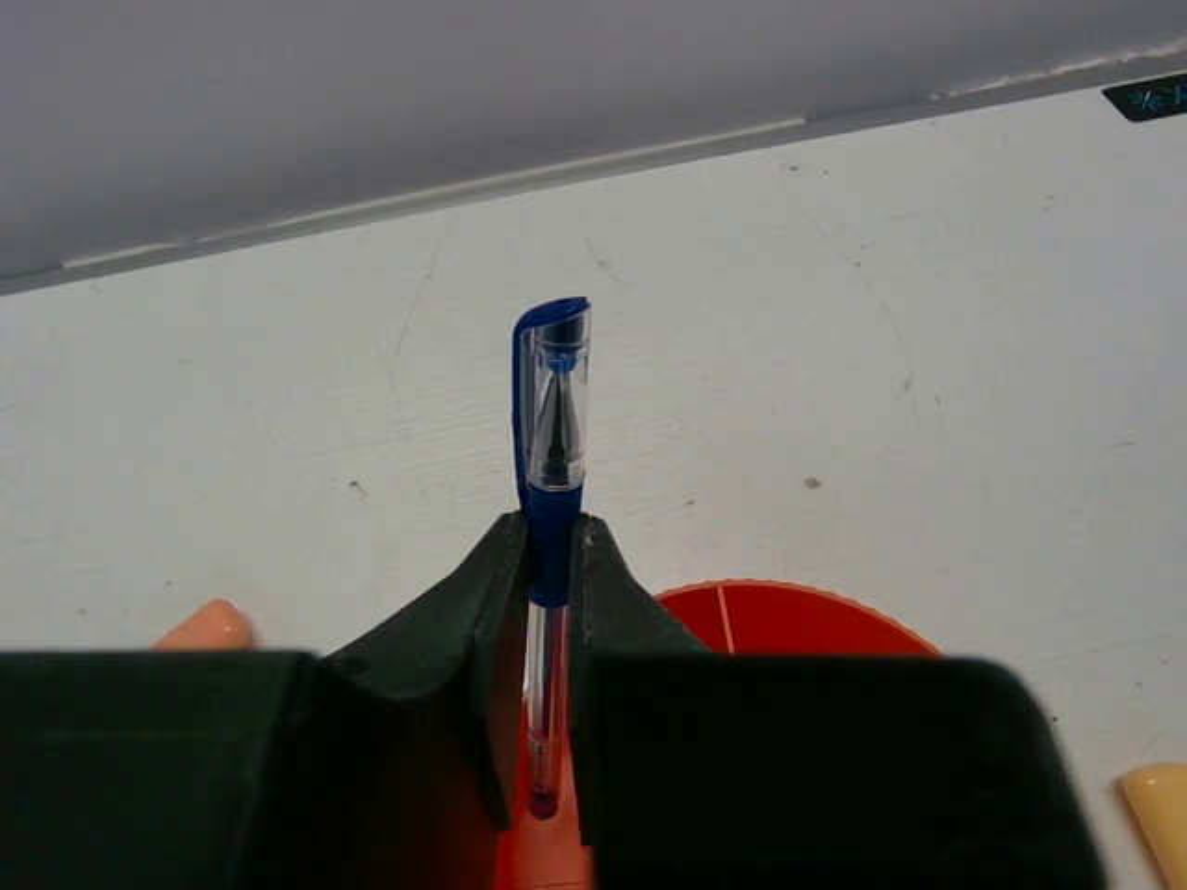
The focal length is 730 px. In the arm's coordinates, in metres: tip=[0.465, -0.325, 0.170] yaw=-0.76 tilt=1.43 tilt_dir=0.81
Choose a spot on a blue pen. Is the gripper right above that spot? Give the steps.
Blue pen: pixel (549, 351)
Where the gripper would land: (553, 533)
Error right in the image ~ 0.001 m
Error up in the image ~ 0.020 m
Image right, in the arm's axes = (cos(yaw), sin(yaw)) = (cos(-0.76), sin(-0.76)) = (0.725, -0.689)
Image up, in the arm's axes = (-sin(yaw), cos(yaw)) = (0.689, 0.725)
Move = error right * image right + error up * image up = 0.001 * (0.725, -0.689) + 0.020 * (0.689, 0.725) = (0.015, 0.014) m
Target = tip + move = (0.465, -0.325) + (0.015, 0.014) = (0.480, -0.311) m
Length of the move = sqrt(0.015**2 + 0.014**2) = 0.021 m
Lined up (within 0.02 m)? 0.021 >= 0.02, so no
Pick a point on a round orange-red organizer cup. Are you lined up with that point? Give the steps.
Round orange-red organizer cup: pixel (735, 616)
Where the gripper would land: (553, 533)
Error right in the image ~ 0.050 m
Error up in the image ~ 0.004 m
Image right, in the arm's axes = (cos(yaw), sin(yaw)) = (cos(-0.76), sin(-0.76)) = (0.725, -0.689)
Image up, in the arm's axes = (-sin(yaw), cos(yaw)) = (0.689, 0.725)
Move = error right * image right + error up * image up = 0.050 * (0.725, -0.689) + 0.004 * (0.689, 0.725) = (0.039, -0.032) m
Target = tip + move = (0.465, -0.325) + (0.039, -0.032) = (0.504, -0.357) m
Length of the move = sqrt(0.039**2 + (-0.032)**2) = 0.050 m
Lined up (within 0.02 m)? 0.050 >= 0.02, so no
